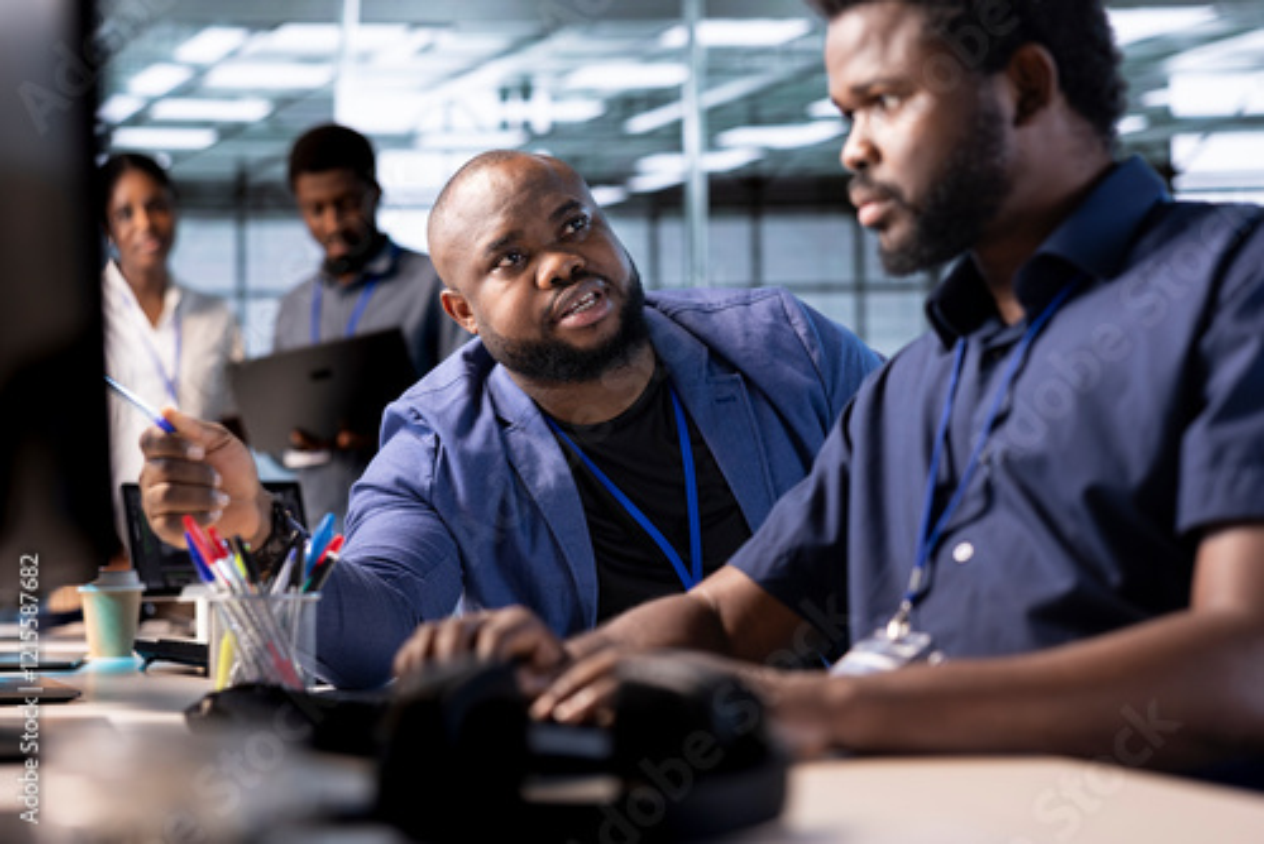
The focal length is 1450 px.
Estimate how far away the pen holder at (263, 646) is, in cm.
125.4
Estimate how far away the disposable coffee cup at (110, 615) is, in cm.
205.1
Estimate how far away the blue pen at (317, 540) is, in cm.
137.3
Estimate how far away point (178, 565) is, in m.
2.53
